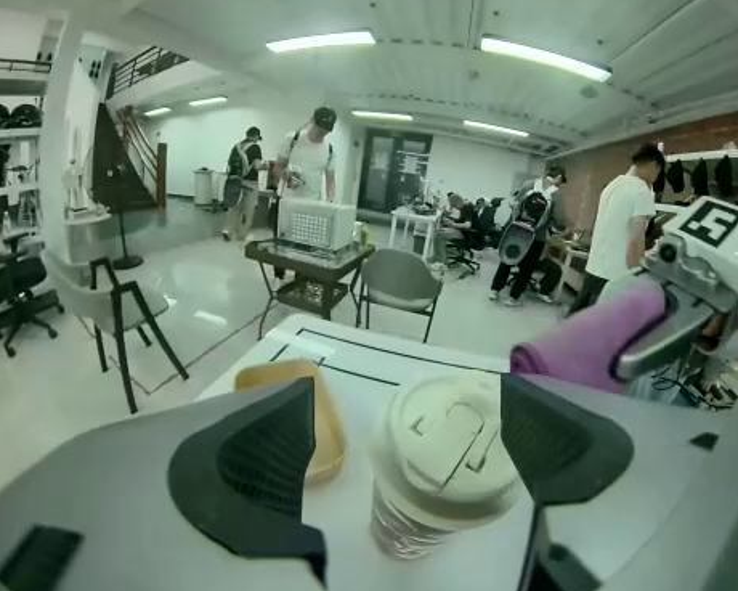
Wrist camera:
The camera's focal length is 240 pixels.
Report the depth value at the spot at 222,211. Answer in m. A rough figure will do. 4.71 m
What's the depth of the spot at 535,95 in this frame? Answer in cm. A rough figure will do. 251 cm
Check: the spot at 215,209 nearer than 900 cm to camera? yes
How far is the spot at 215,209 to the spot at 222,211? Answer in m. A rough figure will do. 0.20 m
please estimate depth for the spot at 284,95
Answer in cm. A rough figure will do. 387 cm
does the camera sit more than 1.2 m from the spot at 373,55 yes
